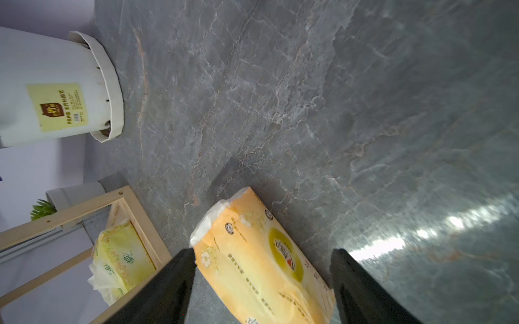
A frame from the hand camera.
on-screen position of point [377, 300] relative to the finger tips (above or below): below
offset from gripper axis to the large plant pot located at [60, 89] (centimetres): left: 27.2 and up: 5.5
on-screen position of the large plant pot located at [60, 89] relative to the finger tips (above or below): above
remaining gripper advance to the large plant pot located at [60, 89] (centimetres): 19.2
